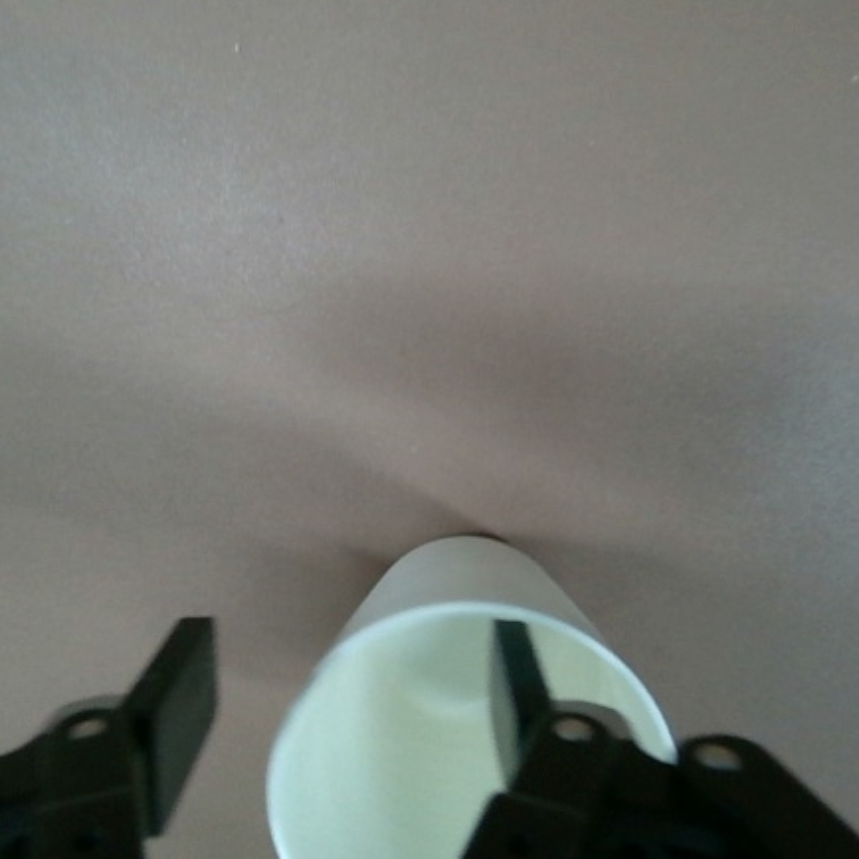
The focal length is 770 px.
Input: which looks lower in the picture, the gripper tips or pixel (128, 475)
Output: The gripper tips are lower in the picture.
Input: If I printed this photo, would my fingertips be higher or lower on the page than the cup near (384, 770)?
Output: In the photo, the fingertips appear higher than the cup near (384, 770).
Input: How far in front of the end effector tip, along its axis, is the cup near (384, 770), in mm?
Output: About 24 mm, forward only.
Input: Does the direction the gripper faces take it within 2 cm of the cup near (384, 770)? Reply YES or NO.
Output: NO
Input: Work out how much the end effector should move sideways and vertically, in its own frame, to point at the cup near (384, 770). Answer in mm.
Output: It's 7 mm right and 35 mm down.
